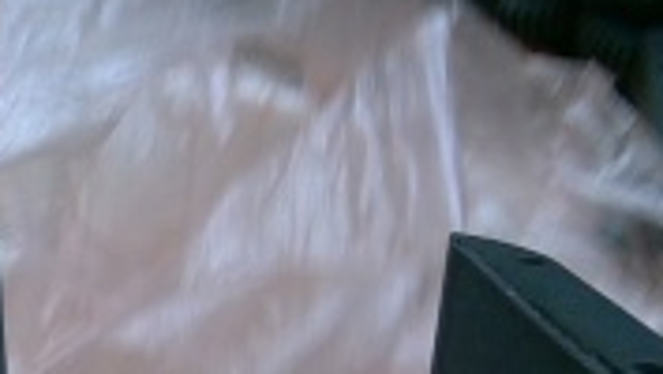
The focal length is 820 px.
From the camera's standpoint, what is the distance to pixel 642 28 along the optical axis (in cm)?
22.2

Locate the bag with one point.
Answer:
[226, 173]

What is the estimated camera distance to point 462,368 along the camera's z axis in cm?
10.2

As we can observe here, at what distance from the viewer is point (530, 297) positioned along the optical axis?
0.092 metres

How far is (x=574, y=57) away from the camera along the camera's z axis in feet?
0.760

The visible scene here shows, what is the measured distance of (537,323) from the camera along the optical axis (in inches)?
3.47
